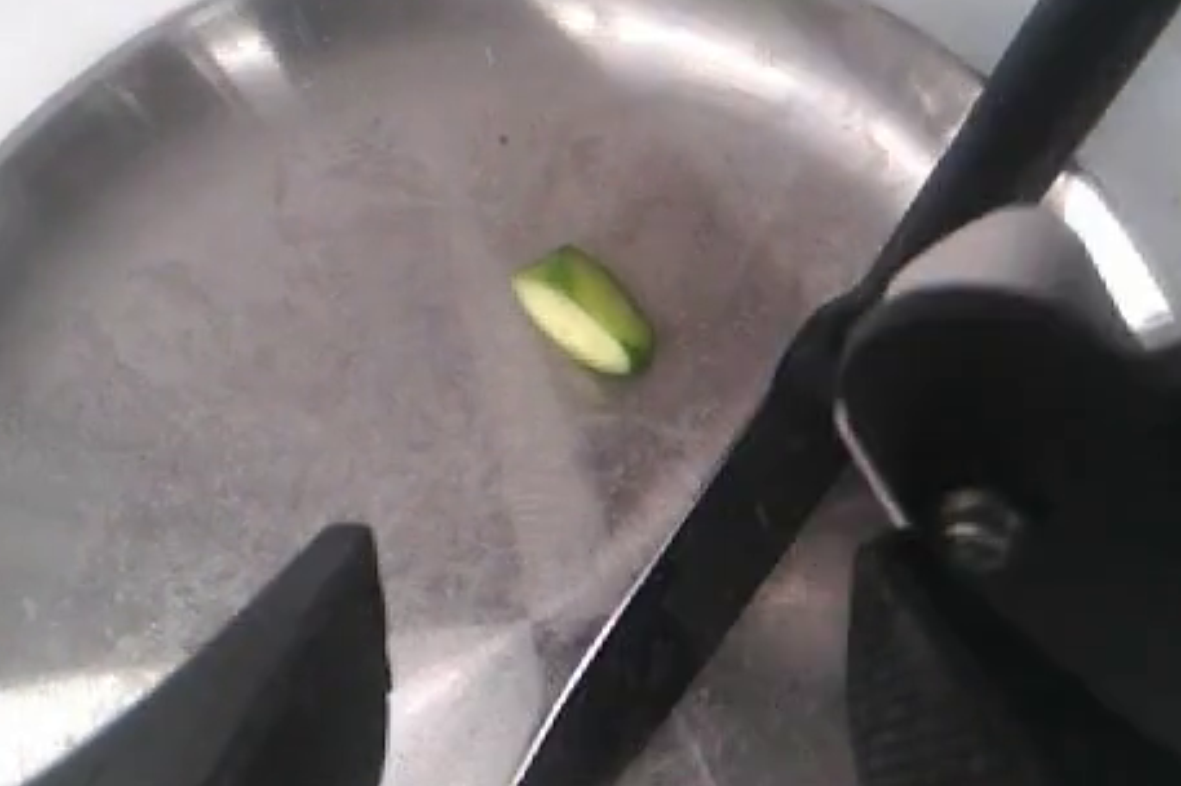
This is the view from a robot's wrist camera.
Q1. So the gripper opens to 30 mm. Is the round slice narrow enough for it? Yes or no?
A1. Yes

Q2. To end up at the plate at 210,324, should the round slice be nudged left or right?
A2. Left

